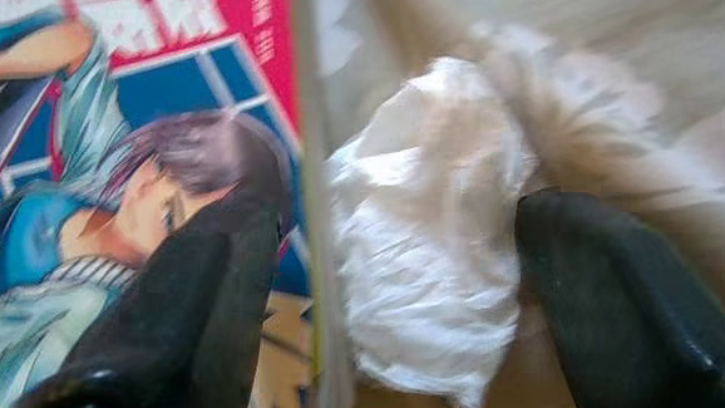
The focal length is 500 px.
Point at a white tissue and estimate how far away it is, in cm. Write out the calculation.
Location: (427, 186)
Endpoints: (405, 390), (443, 58)
Span in pixels = √((443 − 405)² + (390 − 58)²) = 334 px
Real span ≈ 7.0 cm
Depth = focal length × real span / span in pixels = 500 × 7.0 / 334 = 10.5 cm
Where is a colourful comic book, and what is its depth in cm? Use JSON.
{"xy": [142, 57], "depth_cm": 12.5}
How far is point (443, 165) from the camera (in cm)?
10.1
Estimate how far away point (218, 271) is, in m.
0.06
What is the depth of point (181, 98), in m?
0.12
